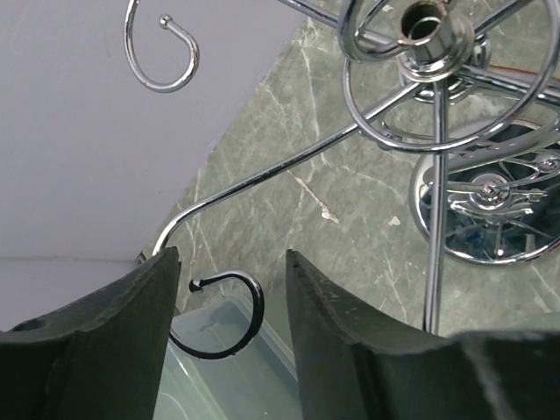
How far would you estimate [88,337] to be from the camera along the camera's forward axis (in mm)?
66

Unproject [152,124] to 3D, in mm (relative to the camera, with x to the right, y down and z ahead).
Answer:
(-167, -112, 478)

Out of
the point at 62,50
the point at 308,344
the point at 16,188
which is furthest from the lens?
the point at 16,188

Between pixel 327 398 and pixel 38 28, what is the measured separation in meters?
0.40

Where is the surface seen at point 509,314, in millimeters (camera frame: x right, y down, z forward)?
(215, 98, 373)

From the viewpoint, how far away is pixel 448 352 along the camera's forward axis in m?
0.04

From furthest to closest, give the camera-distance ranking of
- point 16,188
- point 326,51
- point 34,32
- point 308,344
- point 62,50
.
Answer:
point 326,51 → point 16,188 → point 62,50 → point 34,32 → point 308,344

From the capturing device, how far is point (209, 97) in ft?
1.67

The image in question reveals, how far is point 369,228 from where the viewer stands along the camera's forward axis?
1.461ft

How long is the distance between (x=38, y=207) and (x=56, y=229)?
0.173 feet

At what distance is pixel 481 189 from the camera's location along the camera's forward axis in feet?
1.22

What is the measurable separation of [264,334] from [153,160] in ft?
0.97

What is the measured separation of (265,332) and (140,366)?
28.3cm

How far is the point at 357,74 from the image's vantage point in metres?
0.47

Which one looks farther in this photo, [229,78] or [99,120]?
[229,78]

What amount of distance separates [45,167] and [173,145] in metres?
0.17

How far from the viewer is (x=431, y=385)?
4.5 cm

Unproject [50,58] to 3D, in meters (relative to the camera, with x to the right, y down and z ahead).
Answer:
(-0.225, -0.149, 0.349)

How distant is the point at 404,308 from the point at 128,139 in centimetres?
38.6

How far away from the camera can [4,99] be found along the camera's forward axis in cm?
34.6

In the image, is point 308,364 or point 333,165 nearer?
point 308,364

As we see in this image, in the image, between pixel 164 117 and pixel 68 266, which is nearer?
pixel 164 117

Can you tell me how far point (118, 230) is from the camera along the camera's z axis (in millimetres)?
575
